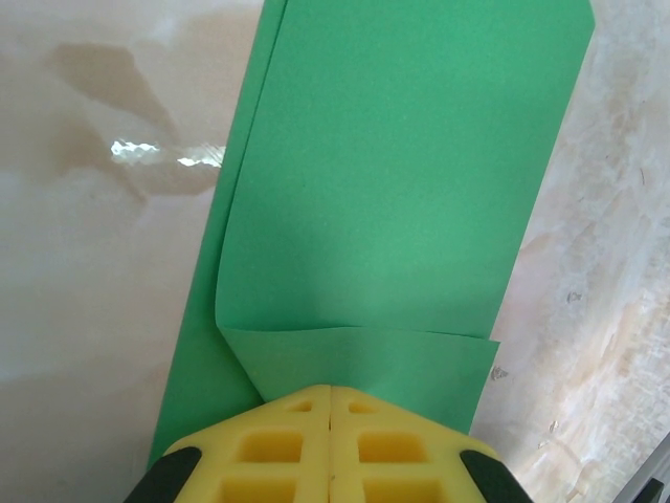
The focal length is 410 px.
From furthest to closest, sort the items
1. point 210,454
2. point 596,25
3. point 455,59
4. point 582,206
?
point 582,206 → point 596,25 → point 455,59 → point 210,454

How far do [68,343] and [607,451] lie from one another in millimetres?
342

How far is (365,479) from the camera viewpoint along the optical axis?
2.25 inches

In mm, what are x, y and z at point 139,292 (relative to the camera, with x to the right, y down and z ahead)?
(-29, 6, 64)

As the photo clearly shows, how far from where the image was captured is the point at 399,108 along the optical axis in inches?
3.41

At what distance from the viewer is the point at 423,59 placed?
87mm

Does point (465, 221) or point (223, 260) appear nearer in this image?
point (223, 260)

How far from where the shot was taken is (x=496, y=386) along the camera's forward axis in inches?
5.84

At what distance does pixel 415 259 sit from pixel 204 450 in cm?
6.3

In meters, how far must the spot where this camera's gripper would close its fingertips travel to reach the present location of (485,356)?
0.07

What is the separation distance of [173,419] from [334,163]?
0.183ft

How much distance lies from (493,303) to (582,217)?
5.8cm

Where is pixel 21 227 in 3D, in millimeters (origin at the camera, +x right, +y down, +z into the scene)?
(-40, -4, 53)

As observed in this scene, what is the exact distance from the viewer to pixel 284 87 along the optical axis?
70 millimetres

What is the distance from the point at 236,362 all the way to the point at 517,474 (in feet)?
0.55

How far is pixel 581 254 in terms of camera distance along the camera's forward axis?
0.16 m

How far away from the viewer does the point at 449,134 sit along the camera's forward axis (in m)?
0.10

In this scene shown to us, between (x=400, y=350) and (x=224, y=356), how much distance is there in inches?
1.90

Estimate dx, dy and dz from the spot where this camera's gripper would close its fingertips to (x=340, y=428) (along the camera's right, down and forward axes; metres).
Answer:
(0.001, -0.005, -0.024)

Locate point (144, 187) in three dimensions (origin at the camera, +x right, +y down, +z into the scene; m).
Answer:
(-0.027, -0.010, 0.061)

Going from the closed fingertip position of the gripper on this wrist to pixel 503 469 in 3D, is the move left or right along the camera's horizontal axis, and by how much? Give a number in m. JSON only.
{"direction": "right", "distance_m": 0.024}

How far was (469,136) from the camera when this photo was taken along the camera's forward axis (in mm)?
102

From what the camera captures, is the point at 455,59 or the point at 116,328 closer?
the point at 116,328

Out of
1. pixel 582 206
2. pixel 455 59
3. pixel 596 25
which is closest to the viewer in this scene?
pixel 455 59

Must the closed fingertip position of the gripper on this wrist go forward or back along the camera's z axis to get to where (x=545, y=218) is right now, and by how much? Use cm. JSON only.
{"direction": "forward", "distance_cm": 4.4}

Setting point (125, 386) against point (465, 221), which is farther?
point (465, 221)

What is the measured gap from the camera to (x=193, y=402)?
75 mm
